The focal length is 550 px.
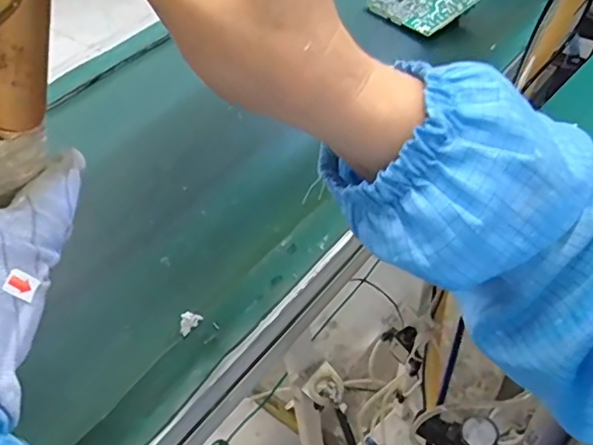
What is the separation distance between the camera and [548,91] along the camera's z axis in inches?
59.39

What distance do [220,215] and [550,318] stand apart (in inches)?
13.55

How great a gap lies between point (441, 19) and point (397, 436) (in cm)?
77.0

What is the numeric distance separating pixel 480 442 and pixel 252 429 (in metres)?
0.69

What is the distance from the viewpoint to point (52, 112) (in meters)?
0.59

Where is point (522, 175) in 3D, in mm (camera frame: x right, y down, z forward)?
(86, -18, 206)

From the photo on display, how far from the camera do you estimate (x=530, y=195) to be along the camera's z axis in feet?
0.69

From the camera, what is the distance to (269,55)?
18.1 cm

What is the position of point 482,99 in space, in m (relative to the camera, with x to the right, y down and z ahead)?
(0.073, -0.048, 0.213)

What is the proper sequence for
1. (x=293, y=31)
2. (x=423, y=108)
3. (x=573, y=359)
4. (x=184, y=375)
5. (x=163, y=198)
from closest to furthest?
(x=293, y=31) → (x=423, y=108) → (x=573, y=359) → (x=184, y=375) → (x=163, y=198)

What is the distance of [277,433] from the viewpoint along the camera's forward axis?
1.17 m

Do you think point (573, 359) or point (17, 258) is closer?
point (17, 258)

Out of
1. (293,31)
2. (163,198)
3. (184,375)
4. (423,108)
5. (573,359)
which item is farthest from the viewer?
(163,198)

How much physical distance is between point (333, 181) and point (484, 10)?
3.152 ft

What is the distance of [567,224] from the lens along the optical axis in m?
0.22

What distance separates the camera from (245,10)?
17.3cm

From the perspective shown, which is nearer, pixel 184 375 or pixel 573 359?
pixel 573 359

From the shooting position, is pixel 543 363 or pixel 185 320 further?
pixel 185 320

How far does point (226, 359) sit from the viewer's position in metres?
0.44

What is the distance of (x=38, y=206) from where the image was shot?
0.781 ft

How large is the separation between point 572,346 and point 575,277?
0.106 feet

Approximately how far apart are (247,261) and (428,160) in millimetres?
316

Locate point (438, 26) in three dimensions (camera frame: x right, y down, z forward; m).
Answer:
(0.187, -0.258, 0.716)
